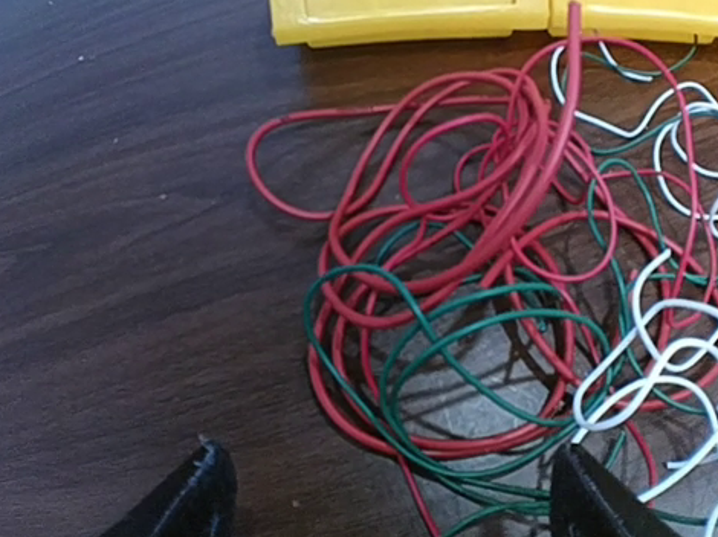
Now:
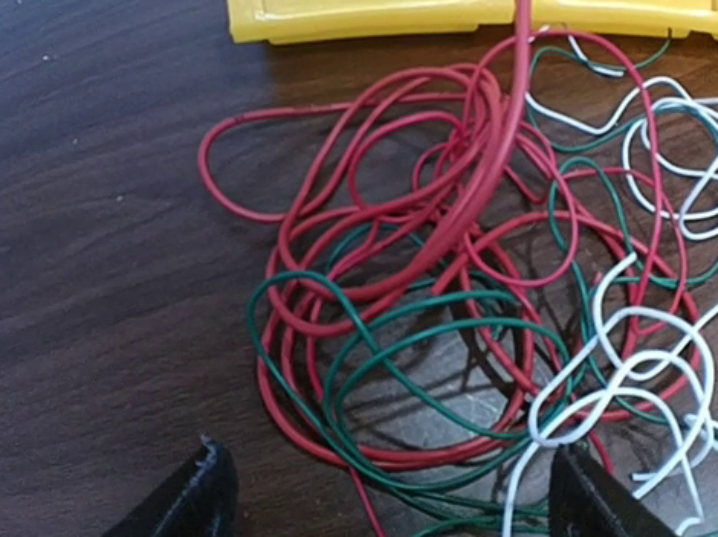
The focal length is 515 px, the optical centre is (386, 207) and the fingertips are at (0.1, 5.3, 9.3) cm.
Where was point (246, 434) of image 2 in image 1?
[296, 425]
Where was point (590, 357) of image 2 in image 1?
[628, 349]
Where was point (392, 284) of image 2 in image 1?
[446, 279]
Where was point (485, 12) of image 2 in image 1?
[520, 19]
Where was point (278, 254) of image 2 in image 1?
[329, 249]
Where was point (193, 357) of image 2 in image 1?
[242, 351]
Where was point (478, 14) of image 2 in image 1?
[514, 20]
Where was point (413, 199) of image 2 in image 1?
[458, 198]
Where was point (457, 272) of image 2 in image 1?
[502, 268]
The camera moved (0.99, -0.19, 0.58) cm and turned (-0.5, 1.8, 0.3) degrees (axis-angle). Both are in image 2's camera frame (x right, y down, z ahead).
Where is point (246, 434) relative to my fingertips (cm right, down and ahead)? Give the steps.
Same point in image 1: (296, 425)
Lens distortion: too large to triangulate
Depth ≈ 13.7 cm
Right of the camera ≈ -4.1 cm
Down from the camera ≈ 6.6 cm
From the fingertips = (right, down, depth) − fingertips = (-4.1, 6.6, 13.7) − (0.1, 5.3, 9.3) = (-4.2, 1.3, 4.4) cm
Would the fingertips close on that exact spot? no
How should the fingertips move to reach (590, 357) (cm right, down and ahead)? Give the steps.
Same point in image 1: (628, 349)
Lens distortion: too large to triangulate
Depth ≈ 13.6 cm
Right of the camera ≈ 5.9 cm
Down from the camera ≈ 4.3 cm
From the fingertips = (right, down, depth) − fingertips = (5.9, 4.3, 13.6) − (0.1, 5.3, 9.3) = (5.8, -1.0, 4.3) cm
Would the fingertips close on that exact spot? no
